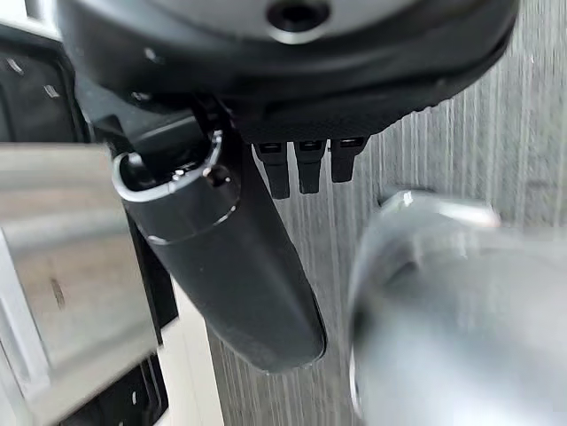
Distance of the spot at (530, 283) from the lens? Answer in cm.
Estimated at 10.5 cm.
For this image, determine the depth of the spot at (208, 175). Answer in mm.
Approximately 64 mm.
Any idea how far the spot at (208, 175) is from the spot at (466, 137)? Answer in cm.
Looks like 63.0 cm.
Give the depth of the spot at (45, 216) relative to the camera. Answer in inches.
It's 10.1 in away.
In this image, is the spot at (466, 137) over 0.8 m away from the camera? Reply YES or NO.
NO.
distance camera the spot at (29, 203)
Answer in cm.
Maybe 24.8 cm.
